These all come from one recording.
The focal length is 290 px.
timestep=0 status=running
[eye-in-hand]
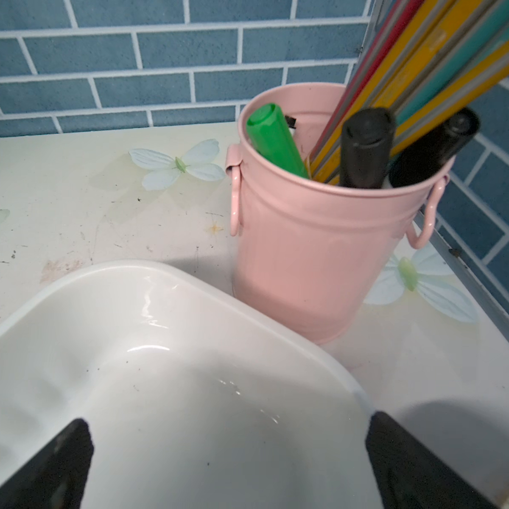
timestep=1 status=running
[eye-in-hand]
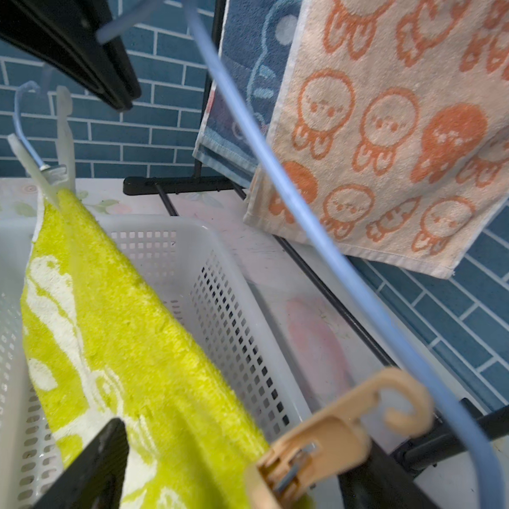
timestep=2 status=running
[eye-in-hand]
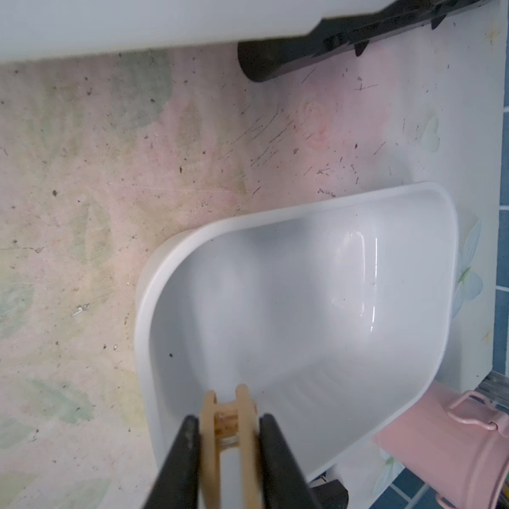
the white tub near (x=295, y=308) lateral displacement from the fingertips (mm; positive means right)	58
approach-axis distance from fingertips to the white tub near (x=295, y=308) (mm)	132
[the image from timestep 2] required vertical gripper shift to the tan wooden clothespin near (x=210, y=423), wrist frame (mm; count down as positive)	-11
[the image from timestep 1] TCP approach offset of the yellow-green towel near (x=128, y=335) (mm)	57
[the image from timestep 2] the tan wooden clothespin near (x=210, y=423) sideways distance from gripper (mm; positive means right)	-4
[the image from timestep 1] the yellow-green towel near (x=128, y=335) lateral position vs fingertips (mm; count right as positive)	-51
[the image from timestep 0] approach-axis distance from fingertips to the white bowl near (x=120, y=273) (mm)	75
